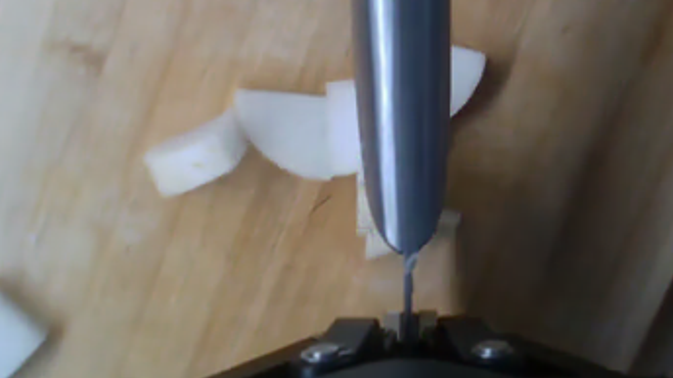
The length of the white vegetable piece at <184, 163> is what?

3.2 cm.

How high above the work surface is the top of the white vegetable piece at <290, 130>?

3.1 cm.

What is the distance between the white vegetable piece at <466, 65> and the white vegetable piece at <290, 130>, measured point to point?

5.8 cm.

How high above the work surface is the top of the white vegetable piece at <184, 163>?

3.5 cm.

